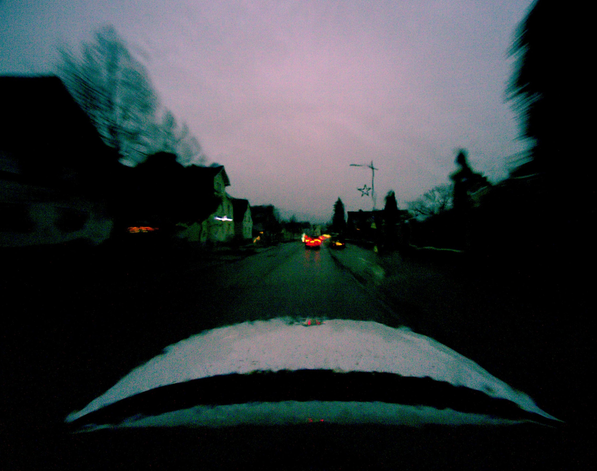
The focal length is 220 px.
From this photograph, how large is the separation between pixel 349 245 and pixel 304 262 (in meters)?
14.3

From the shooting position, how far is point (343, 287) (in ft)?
21.7

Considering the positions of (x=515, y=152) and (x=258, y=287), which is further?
(x=258, y=287)

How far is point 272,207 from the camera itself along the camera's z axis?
160ft

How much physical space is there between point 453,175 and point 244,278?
10.8 metres

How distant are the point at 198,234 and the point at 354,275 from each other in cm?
2751

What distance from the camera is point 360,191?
21.7 metres

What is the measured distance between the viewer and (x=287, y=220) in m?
70.7

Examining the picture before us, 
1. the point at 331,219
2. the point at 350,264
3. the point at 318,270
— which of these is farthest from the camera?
the point at 331,219

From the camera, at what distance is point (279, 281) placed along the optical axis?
7.68m

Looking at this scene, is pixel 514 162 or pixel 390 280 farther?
pixel 390 280

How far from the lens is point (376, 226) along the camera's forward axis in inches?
848

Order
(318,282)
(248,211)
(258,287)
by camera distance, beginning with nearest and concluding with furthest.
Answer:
1. (258,287)
2. (318,282)
3. (248,211)

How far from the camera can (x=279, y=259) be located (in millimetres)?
14862

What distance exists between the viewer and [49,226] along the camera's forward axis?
12.8 meters

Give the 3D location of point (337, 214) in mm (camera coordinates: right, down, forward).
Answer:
(9228, -5213, 59537)

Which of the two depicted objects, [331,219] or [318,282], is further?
[331,219]

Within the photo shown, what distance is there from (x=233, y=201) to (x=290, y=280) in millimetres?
37686

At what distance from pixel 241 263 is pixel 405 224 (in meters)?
11.1

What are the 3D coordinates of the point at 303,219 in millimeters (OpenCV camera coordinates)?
(130, -3248, 48426)

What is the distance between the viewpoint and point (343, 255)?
17.0 metres

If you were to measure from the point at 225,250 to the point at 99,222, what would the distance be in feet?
35.5

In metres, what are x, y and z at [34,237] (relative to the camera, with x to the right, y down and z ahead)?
(-14.52, 0.18, 12.11)
